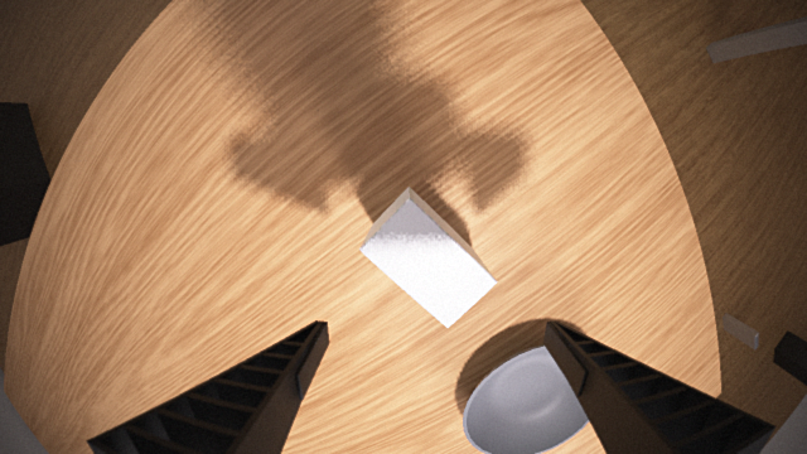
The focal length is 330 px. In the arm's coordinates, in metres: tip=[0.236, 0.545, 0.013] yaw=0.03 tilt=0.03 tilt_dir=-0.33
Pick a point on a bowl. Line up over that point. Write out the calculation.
Bowl: at (522, 406)
Where the gripper would land: (431, 291)
Offset right in the picture ≈ 0.095 m
Offset up in the picture ≈ -0.145 m
Picture right, in the arm's axes = (cos(yaw), sin(yaw)) = (cos(0.03), sin(0.03)) = (1.000, 0.030)
Picture up, in the arm's axes = (-sin(yaw), cos(yaw)) = (-0.030, 1.000)
Move = offset right × picture right + offset up × picture up = 0.095 × (1.000, 0.030) + (-0.145) × (-0.030, 1.000) = (0.099, -0.142) m
Target = tip + move = (0.236, 0.545) + (0.099, -0.142) = (0.335, 0.403) m
Length of the move = √(0.099² + (-0.142)²) = 0.173 m
Lined up before moving (within 0.02 m)? 0.173 ≥ 0.02, so no
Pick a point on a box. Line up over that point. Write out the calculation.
Box: at (426, 257)
Where the gripper would land: (431, 291)
Offset right in the picture ≈ -0.003 m
Offset up in the picture ≈ 0.018 m
Picture right, in the arm's axes = (cos(yaw), sin(yaw)) = (cos(0.03), sin(0.03)) = (1.000, 0.030)
Picture up, in the arm's axes = (-sin(yaw), cos(yaw)) = (-0.030, 1.000)
Move = offset right × picture right + offset up × picture up = -0.003 × (1.000, 0.030) + 0.018 × (-0.030, 1.000) = (-0.004, 0.018) m
Target = tip + move = (0.236, 0.545) + (-0.004, 0.018) = (0.232, 0.563) m
Length of the move = √((-0.004)² + 0.018²) = 0.018 m
Lined up before moving (within 0.02 m)? 0.018 < 0.02, so yes
